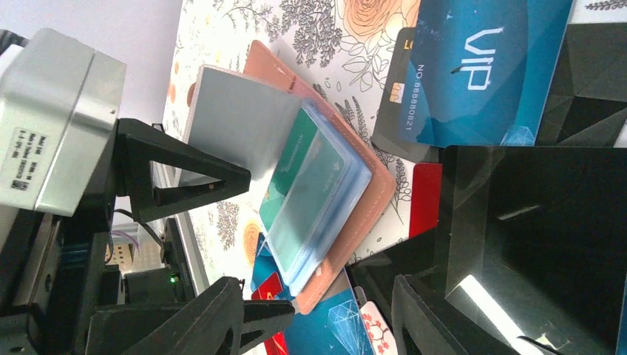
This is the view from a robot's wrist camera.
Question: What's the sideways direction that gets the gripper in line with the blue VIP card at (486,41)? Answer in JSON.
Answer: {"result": "right"}

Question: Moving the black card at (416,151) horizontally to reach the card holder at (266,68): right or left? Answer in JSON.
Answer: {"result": "left"}

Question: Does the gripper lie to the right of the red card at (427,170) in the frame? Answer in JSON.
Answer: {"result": false}

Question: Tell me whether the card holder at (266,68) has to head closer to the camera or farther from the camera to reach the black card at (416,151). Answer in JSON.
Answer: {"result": "closer"}

